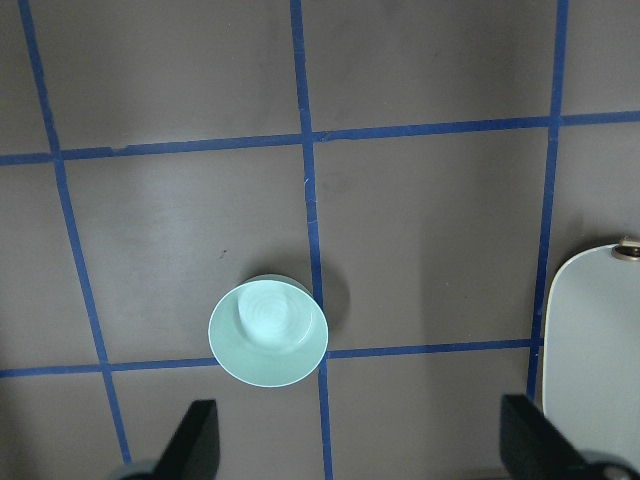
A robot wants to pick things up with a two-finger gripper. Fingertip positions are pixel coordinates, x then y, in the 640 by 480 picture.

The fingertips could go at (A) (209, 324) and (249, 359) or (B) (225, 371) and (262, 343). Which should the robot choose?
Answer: B

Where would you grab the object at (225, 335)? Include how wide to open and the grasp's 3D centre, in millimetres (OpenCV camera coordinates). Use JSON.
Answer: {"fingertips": [[281, 339], [303, 384]], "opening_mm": 60, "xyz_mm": [-32, 132, 503]}

